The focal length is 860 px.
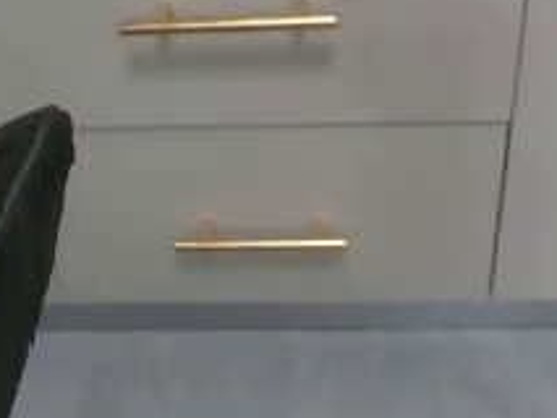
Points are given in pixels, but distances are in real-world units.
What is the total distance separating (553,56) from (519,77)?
30 mm

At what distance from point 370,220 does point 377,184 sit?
4.5 cm

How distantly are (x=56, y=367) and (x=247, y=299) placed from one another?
219mm

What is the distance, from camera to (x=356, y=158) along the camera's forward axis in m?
0.71

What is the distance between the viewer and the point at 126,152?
0.72 m

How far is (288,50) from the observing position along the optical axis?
0.63 m

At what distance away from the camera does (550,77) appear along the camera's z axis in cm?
63.4

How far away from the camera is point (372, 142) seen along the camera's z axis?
69.3cm

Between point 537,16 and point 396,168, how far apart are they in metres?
0.18

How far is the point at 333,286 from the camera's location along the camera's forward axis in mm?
837

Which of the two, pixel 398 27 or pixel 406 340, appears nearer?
pixel 398 27

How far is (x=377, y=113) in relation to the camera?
670 millimetres

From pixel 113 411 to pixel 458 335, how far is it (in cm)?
35.5

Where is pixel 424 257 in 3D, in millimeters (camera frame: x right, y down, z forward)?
(137, 45, 793)

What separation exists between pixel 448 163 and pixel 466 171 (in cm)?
1.8

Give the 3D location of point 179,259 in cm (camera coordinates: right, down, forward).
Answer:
(-9.2, 4.7, 81.4)

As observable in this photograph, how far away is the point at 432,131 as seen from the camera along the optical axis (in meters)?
0.68

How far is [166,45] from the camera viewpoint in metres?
0.64

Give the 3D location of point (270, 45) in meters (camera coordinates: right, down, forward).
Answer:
(-0.005, -0.122, 0.630)
